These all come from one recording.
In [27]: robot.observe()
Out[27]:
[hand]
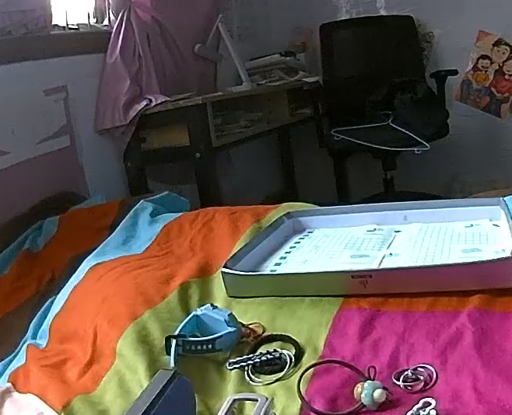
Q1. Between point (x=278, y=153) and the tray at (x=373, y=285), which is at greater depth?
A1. Point (x=278, y=153), by depth.

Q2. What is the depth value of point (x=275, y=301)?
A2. Roughly 21.7 inches.

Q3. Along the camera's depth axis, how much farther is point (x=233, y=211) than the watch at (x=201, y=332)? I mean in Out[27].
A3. I'd say 17.1 inches.

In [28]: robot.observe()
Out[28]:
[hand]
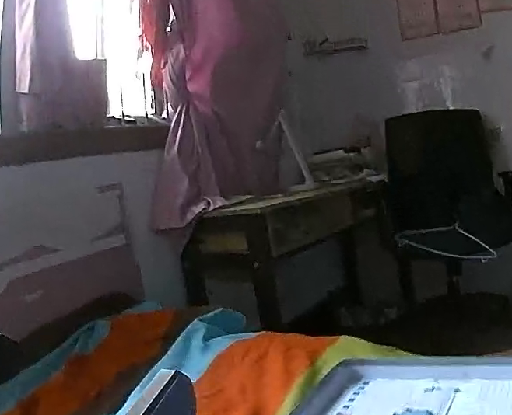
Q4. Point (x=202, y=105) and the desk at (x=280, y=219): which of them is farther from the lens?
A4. point (x=202, y=105)

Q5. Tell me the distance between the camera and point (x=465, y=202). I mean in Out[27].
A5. Roughly 26.4 inches.

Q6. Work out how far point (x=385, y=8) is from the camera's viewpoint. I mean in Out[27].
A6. The camera is 84.0 inches from point (x=385, y=8).

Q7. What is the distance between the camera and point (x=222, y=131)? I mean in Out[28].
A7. The depth is 69.8 inches.

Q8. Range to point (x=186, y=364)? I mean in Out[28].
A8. 34.5 inches.

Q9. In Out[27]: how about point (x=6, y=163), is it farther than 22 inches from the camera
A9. yes

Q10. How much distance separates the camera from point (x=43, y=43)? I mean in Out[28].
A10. Maybe 43.9 inches.

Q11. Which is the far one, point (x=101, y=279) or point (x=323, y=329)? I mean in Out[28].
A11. Point (x=323, y=329) is further.

